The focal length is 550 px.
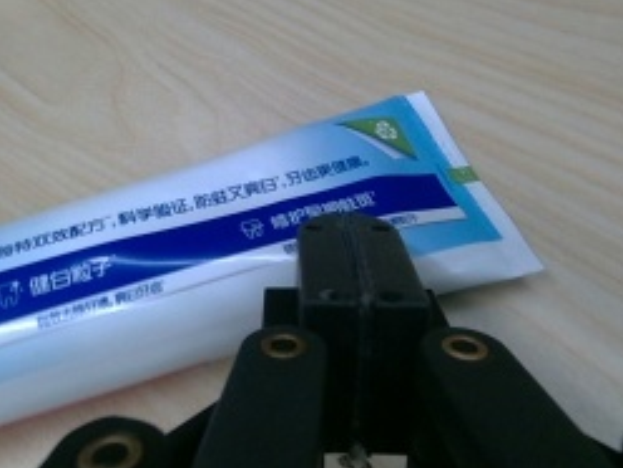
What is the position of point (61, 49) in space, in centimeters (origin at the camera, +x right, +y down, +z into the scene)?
(-8.2, -6.1, 17.3)

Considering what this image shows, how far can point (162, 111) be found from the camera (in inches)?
6.26

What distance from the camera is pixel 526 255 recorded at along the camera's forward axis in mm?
127

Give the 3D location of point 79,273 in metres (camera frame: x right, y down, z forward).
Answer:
(-0.046, 0.008, 0.107)

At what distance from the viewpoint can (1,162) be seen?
154mm

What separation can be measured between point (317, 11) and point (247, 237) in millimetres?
96

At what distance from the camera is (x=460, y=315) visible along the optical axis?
0.418 feet

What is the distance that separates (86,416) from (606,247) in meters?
0.13

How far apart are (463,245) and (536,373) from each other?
31 mm

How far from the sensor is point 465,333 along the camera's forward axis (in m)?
0.07

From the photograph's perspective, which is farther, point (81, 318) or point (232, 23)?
point (232, 23)

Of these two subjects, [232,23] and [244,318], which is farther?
[232,23]

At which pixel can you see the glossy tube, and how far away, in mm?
(134, 255), 110 mm

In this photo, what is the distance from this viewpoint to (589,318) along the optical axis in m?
0.13

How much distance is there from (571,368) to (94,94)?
149 mm

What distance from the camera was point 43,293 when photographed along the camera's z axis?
105mm

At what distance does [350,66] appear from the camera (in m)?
0.16
